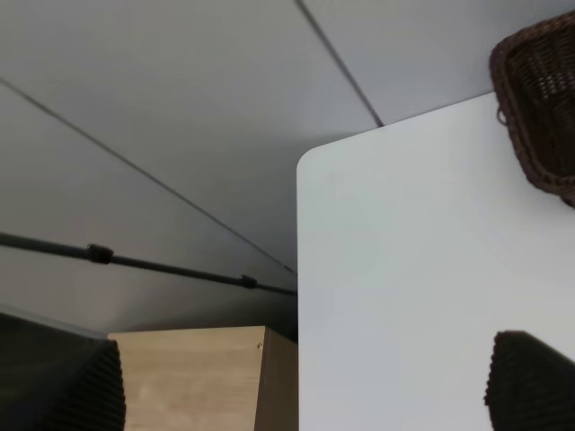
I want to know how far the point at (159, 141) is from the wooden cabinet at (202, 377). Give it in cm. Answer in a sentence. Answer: I get 48.7cm.
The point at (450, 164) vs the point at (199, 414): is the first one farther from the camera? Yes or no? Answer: no
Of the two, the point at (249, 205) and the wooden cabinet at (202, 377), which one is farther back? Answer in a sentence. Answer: The wooden cabinet at (202, 377), it's more distant.
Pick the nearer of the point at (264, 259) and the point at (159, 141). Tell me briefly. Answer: The point at (159, 141), it seems.
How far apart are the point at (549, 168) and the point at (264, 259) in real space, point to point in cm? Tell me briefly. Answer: About 57.9cm, straight-line.
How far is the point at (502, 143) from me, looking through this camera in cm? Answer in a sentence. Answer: It's about 62.3cm away.
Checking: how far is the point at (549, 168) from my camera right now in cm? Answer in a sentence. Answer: I'd estimate 53.7cm.
